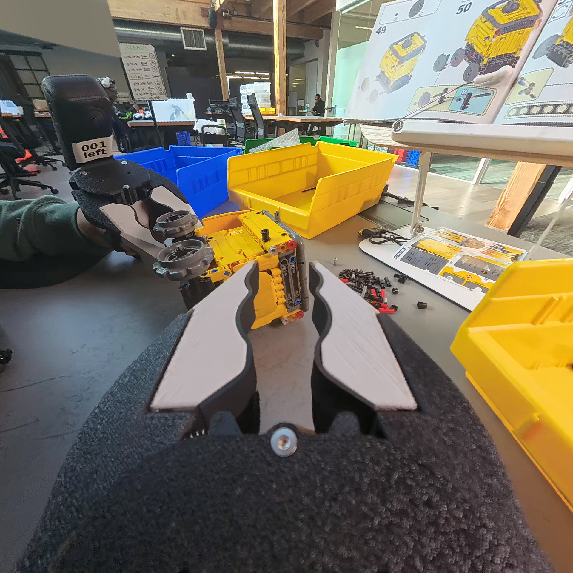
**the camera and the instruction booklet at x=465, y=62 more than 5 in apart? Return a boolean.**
true

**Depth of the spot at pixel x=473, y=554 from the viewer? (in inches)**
1.5 in

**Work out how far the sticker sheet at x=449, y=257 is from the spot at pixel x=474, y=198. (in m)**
3.367 m

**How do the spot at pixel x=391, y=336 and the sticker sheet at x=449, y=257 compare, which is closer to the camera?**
the spot at pixel x=391, y=336

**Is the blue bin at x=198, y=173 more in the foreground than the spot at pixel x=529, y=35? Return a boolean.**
false

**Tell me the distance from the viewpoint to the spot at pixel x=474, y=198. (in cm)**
284.9 cm

